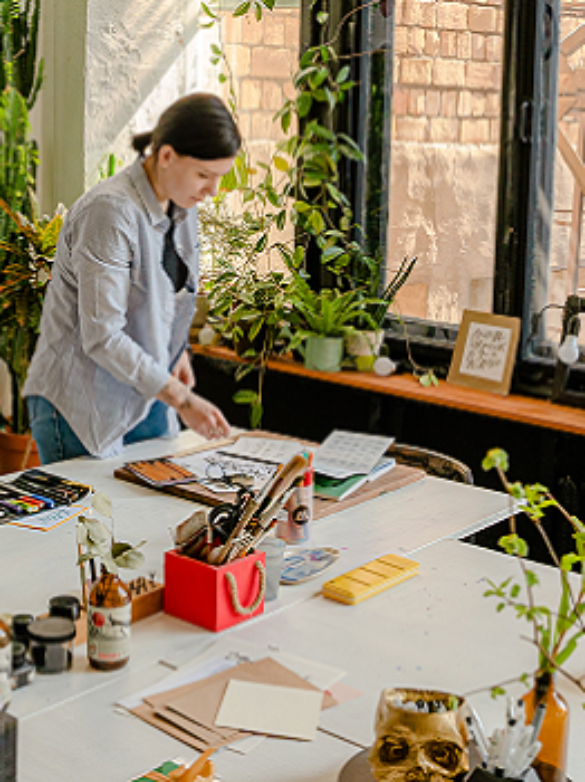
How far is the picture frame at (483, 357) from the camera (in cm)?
405.9
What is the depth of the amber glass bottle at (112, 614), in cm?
204.9
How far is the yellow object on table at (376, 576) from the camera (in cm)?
243.6
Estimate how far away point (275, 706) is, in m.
1.938
